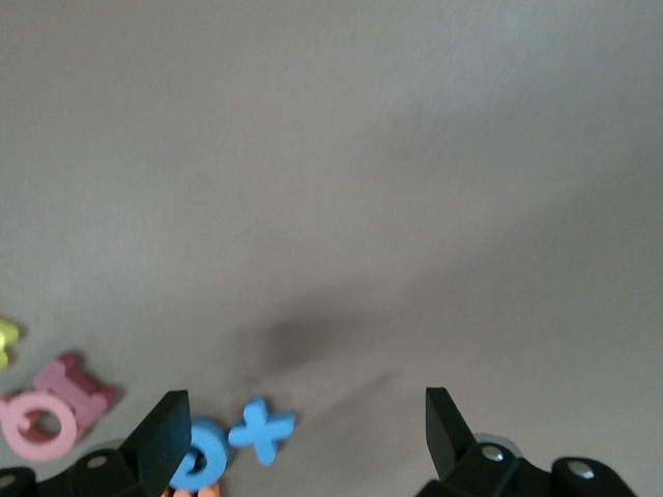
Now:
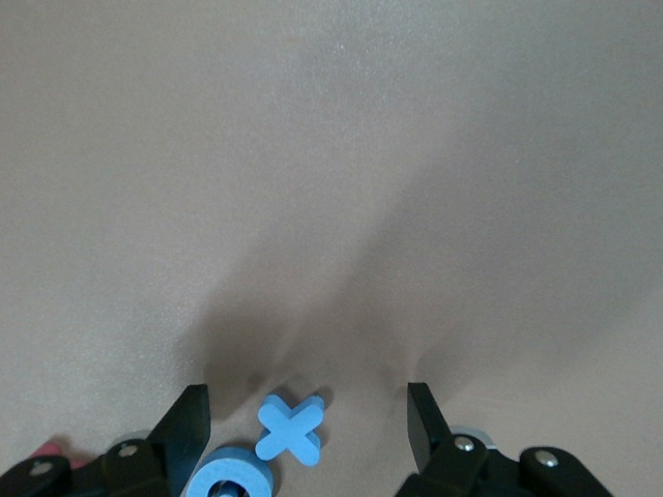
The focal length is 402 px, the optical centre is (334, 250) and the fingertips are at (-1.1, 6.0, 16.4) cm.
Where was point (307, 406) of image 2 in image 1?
[282, 417]
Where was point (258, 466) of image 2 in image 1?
[223, 445]
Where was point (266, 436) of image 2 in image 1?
[241, 428]
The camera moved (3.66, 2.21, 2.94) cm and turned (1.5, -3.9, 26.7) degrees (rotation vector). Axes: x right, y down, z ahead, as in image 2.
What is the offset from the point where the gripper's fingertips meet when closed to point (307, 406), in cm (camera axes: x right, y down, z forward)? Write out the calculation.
Same point in image 1: (282, 417)
Lens distortion: small
With the camera's turn undone = (282, 417) rotated by (-1.5, 3.9, -26.7) degrees = (392, 429)
Parallax in x = 392 − 307 = 85 px
Pixels from centre = 392 − 334 = 58 px
Depth = (focal length × move right − pixels from centre × move ahead) ÷ parallax = (402 × 3.66 − 58 × 2.94) ÷ 85 = (1471.32 − 170.52) ÷ 85 = 1300.8 ÷ 85 = 15.3 cm
Right of the camera = (x − centre x) × depth ÷ focal length = (307 − 334) × 15.3 ÷ 402 = -1.0 cm
Down from the camera = (y − centre y) × depth ÷ focal length = (406 − 250) × 15.3 ÷ 402 = 5.9 cm
Offset = (right, down, depth) − fingertips = (-1.0, 5.9, 15.3) − (-1.1, 6.0, 16.4) = (0.1, -0.1, -1.1) cm
Between the fingers? yes
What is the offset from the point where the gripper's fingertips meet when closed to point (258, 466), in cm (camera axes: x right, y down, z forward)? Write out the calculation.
Same point in image 1: (223, 445)
Lens distortion: small
With the camera's turn undone = (223, 445) rotated by (-1.5, 3.9, -26.7) degrees = (351, 479)
Parallax in x = 351 − 258 = 93 px
Pixels from centre = 351 − 334 = 17 px
Depth = (focal length × move right − pixels from centre × move ahead) ÷ parallax = (402 × 3.66 − 17 × 2.94) ÷ 93 = (1471.32 − 49.98) ÷ 93 = 1421.34 ÷ 93 = 15.3 cm
Right of the camera = (x − centre x) × depth ÷ focal length = (258 − 334) × 15.3 ÷ 402 = -2.9 cm
Down from the camera = (y − centre y) × depth ÷ focal length = (466 − 250) × 15.3 ÷ 402 = 8.2 cm
Offset = (right, down, depth) − fingertips = (-2.9, 8.2, 15.3) − (-1.1, 6.0, 16.4) = (-1.8, 2.2, -1.1) cm
Between the fingers? no
